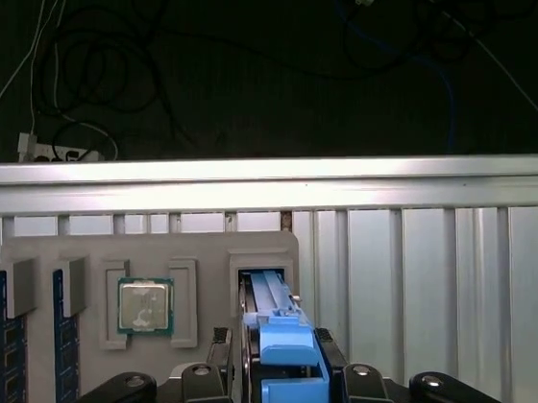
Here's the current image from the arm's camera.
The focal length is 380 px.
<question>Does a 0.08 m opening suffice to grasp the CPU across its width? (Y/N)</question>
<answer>Y</answer>
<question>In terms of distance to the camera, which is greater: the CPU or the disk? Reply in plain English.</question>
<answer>I think the CPU.</answer>
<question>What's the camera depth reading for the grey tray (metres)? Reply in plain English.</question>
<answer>Maybe 0.264 m.</answer>
